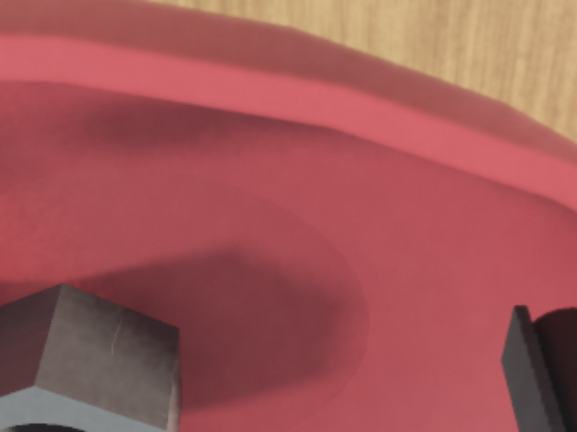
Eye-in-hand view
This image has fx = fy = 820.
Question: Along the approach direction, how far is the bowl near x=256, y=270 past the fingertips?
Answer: 2.8 cm ahead.

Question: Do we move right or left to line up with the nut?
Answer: It's left for the nut.

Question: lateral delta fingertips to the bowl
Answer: From here, 1.0 cm right.

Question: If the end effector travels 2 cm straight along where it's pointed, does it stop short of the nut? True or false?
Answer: False

